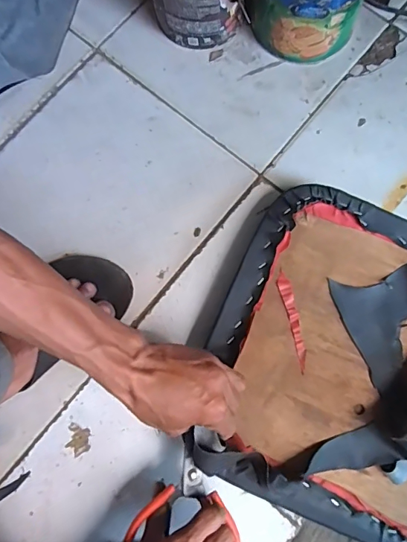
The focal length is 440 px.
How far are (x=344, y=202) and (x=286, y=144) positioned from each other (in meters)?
0.118

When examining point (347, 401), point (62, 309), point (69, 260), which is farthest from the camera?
point (69, 260)

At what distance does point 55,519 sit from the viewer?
0.531m

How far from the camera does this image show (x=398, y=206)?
1.826 ft

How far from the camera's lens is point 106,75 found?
2.013 feet

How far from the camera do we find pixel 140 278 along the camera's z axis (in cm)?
56.4

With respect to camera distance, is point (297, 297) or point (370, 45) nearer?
point (297, 297)

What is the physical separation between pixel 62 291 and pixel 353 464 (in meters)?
0.363

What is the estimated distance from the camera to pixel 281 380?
0.504 metres

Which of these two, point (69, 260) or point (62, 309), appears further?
point (69, 260)

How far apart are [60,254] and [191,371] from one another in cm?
26.5

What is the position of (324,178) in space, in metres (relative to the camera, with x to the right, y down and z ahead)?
(0.159, -0.122, 0.560)

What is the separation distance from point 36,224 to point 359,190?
0.425 meters

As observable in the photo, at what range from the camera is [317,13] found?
500 mm

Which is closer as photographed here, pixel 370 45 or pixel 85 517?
pixel 85 517

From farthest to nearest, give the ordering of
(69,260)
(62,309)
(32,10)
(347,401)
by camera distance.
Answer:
(32,10) > (69,260) > (347,401) > (62,309)

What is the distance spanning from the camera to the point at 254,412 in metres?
0.502

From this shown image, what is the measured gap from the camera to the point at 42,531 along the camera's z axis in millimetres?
531

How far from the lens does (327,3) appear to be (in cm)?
48.4

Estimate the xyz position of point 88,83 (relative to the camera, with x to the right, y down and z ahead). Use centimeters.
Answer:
(-16.2, -26.4, 61.3)

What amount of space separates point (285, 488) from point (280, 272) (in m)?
0.235

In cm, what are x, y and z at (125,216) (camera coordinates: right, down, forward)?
(-10.2, -7.3, 58.1)

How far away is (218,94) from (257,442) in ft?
1.470
